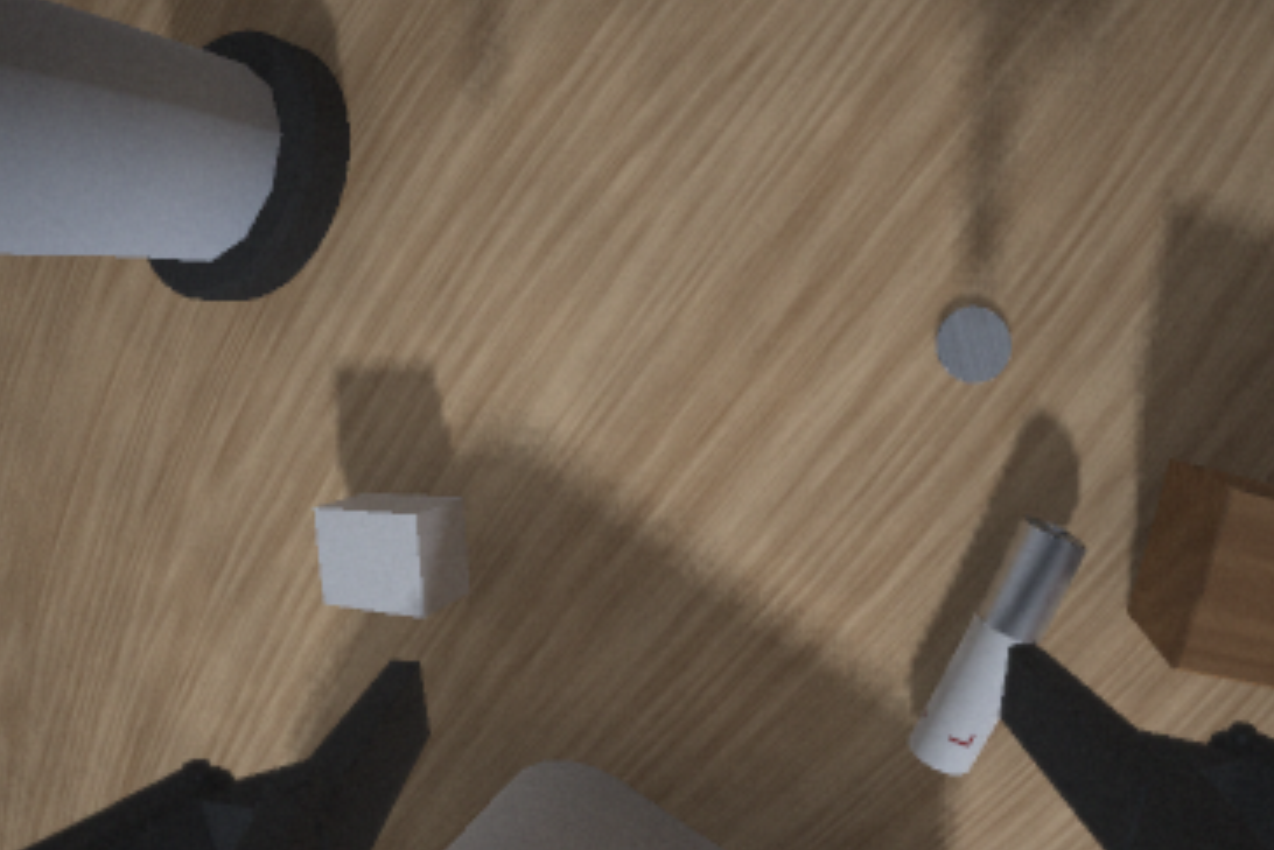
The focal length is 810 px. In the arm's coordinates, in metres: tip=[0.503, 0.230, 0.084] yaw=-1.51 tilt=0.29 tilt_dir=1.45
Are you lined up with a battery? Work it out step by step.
Battery: at (981, 652)
Spot straight below the gripper: (776, 589)
Gap right in the picture ≈ 0.053 m
Gap up in the picture ≈ -0.008 m
Picture right, in the arm's axes = (cos(yaw), sin(yaw)) = (cos(-1.51), sin(-1.51)) = (0.061, -0.998)
Picture up, in the arm's axes = (-sin(yaw), cos(yaw)) = (0.998, 0.061)
Move = gap right · picture right + gap up · picture up = 0.053 · (0.061, -0.998) + (-0.008) · (0.998, 0.061) = (-0.005, -0.053) m
Goal = tip + move = (0.503, 0.230) + (-0.005, -0.053) = (0.498, 0.177) m
Length of the move = √((-0.005)² + (-0.053)²) = 0.053 m
Lined up (within 0.02 m)? 0.053 ≥ 0.02, so no
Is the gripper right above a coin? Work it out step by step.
Coin: at (974, 344)
Spot straight below the gripper: (776, 589)
Gap right in the picture ≈ 0.049 m
Gap up in the picture ≈ 0.064 m
Picture right, in the arm's axes = (cos(yaw), sin(yaw)) = (cos(-1.51), sin(-1.51)) = (0.061, -0.998)
Picture up, in the arm's axes = (-sin(yaw), cos(yaw)) = (0.998, 0.061)
Move = gap right · picture right + gap up · picture up = 0.049 · (0.061, -0.998) + 0.064 · (0.998, 0.061) = (0.067, -0.045) m
Goal = tip + move = (0.503, 0.230) + (0.067, -0.045) = (0.570, 0.185) m
Length of the move = √(0.067² + (-0.045)²) = 0.081 m
Lined up (within 0.02 m)? 0.081 ≥ 0.02, so no
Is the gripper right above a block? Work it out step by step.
Block: at (393, 554)
Spot straight below the gripper: (776, 589)
Gap right in the picture ≈ -0.098 m
Gap up in the picture ≈ 0.010 m
Picture right, in the arm's axes = (cos(yaw), sin(yaw)) = (cos(-1.51), sin(-1.51)) = (0.061, -0.998)
Picture up, in the arm's axes = (-sin(yaw), cos(yaw)) = (0.998, 0.061)
Move = gap right · picture right + gap up · picture up = -0.098 · (0.061, -0.998) + 0.010 · (0.998, 0.061) = (0.004, 0.098) m
Goal = tip + move = (0.503, 0.230) + (0.004, 0.098) = (0.507, 0.328) m
Length of the move = √(0.004² + 0.098²) = 0.098 m
Lined up (within 0.02 m)? 0.098 ≥ 0.02, so no
